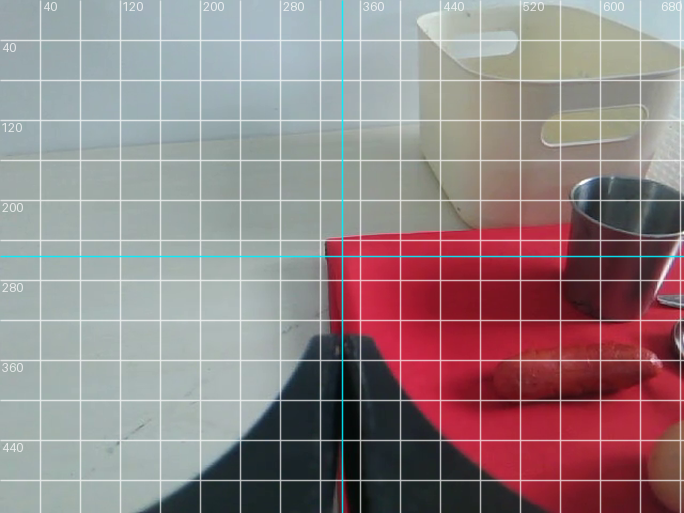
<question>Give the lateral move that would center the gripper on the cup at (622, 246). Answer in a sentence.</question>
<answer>My estimate is 180 mm right.</answer>
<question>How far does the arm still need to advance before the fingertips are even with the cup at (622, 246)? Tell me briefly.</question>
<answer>216 mm more.</answer>
